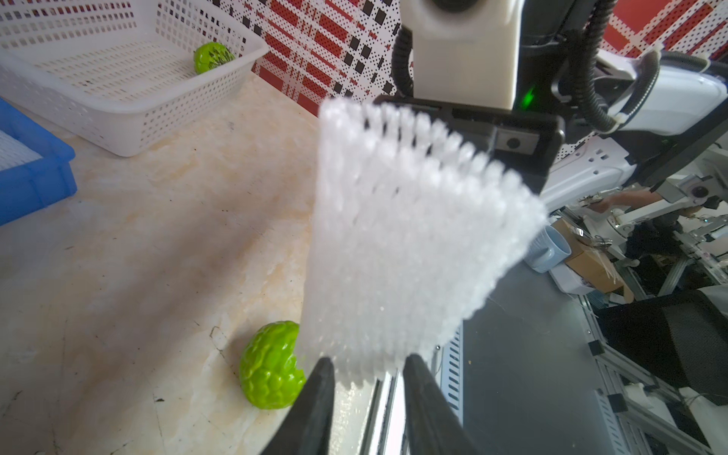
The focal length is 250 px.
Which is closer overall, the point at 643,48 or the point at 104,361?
the point at 104,361

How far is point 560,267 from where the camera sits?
0.690 metres

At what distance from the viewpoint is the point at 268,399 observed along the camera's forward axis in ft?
0.760

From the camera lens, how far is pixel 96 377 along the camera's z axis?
0.722 feet

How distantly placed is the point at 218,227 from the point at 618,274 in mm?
957

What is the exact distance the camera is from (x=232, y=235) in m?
0.352

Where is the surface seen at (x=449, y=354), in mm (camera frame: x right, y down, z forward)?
(128, 192, 404)

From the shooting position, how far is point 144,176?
1.118 feet

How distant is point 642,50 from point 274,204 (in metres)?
0.705

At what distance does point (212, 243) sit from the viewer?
1.092 feet

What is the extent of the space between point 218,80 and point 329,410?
476mm

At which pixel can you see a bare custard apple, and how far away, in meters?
[271, 364], 0.232 meters

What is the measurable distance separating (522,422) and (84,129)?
703 millimetres

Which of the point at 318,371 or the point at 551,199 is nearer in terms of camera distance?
the point at 318,371

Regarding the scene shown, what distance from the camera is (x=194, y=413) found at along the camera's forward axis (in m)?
0.235

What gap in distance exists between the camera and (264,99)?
0.569 metres

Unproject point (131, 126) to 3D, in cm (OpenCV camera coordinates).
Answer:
(-27.6, -10.7, 29.8)
